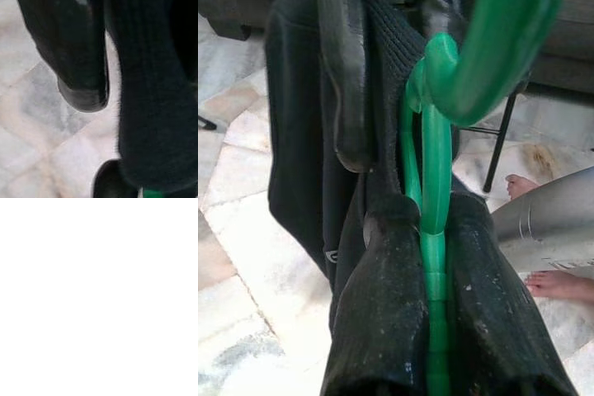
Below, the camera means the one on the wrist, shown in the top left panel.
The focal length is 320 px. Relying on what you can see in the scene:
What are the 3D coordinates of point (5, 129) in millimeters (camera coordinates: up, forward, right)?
(-101, 1023, -302)

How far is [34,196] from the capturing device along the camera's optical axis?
1.159 m

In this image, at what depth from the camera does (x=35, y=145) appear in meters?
1.059

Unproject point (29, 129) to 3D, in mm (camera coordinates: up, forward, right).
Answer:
(-102, 1031, -225)

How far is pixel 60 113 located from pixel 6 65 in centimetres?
21.6

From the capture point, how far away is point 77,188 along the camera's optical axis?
1.151 meters

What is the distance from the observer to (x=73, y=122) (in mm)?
1018

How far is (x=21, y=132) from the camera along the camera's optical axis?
3.391 feet

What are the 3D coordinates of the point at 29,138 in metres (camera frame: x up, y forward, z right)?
(-0.132, 1.047, -0.232)

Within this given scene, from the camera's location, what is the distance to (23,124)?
1.021m

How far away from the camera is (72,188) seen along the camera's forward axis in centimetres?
115.1

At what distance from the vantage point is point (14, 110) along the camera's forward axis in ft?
3.269

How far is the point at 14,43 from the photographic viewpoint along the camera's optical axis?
905 millimetres
